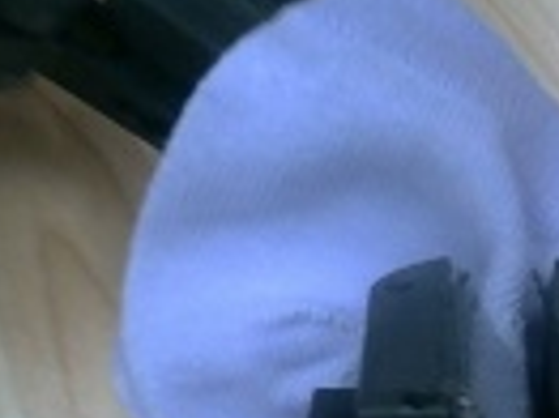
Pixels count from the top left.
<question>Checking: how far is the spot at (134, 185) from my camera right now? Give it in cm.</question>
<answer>14.8 cm or so.</answer>
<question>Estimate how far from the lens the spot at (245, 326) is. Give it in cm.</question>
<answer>Close to 9.9 cm.</answer>
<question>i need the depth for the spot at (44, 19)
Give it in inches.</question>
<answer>Roughly 4.0 in.</answer>
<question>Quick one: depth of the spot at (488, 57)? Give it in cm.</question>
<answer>Its depth is about 10.1 cm.</answer>
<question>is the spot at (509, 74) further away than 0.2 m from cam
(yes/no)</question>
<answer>No</answer>
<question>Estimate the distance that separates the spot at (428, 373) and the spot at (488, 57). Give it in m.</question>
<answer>Looks like 0.043 m.</answer>
